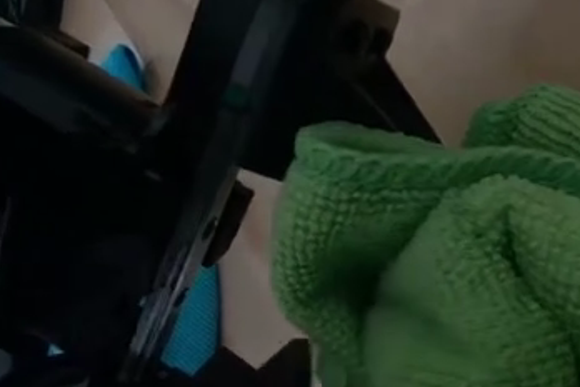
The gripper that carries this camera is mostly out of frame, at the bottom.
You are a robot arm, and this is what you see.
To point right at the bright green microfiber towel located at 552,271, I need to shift 2.3 cm right and 2.9 cm up.
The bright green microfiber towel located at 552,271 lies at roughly 7.9 cm from the camera.
